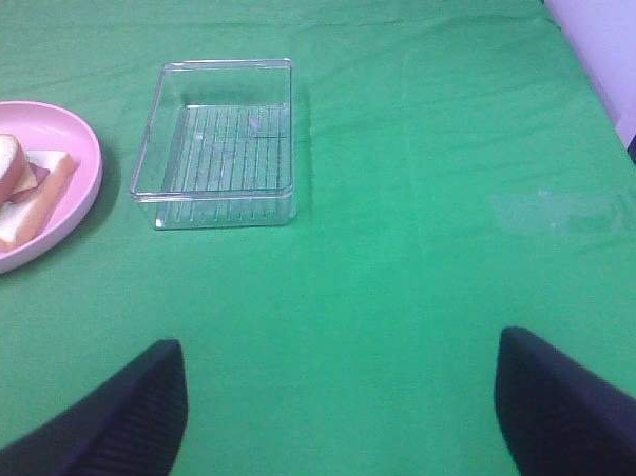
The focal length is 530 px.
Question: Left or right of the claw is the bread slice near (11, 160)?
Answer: left

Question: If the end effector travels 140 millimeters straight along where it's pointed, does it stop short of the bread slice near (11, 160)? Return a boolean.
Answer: true

